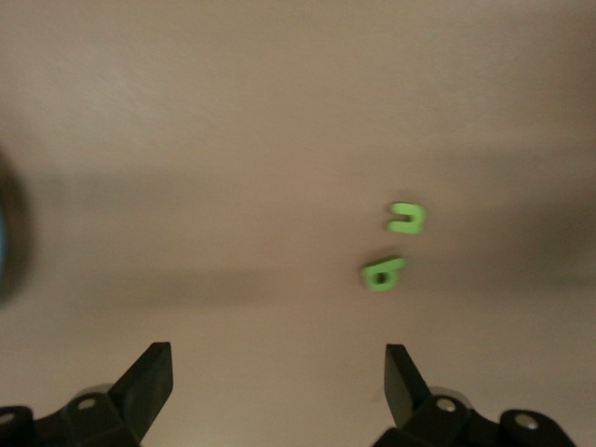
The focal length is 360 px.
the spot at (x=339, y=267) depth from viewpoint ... 30 cm.
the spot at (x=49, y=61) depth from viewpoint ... 26 cm.
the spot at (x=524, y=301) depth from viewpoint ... 31 cm.
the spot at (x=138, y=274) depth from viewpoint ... 30 cm.
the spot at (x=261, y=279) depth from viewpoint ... 30 cm.
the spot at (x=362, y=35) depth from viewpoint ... 25 cm.
